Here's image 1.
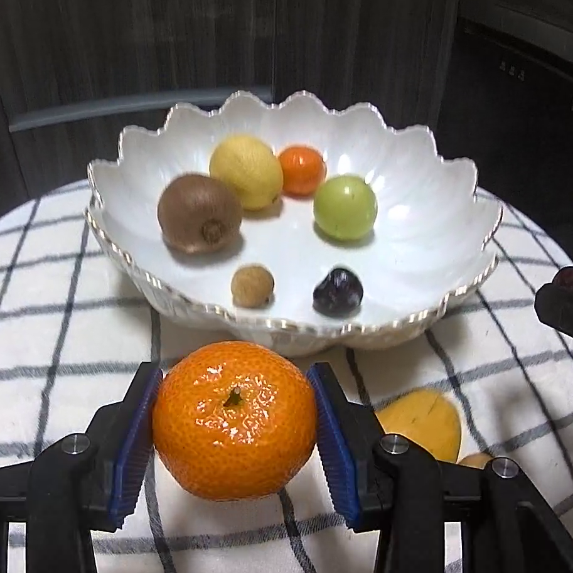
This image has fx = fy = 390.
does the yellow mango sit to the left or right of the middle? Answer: right
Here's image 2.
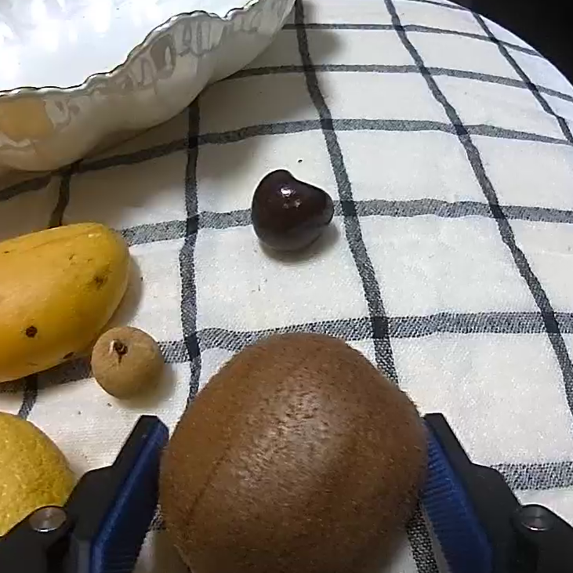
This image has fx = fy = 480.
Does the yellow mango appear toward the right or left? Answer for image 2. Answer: left
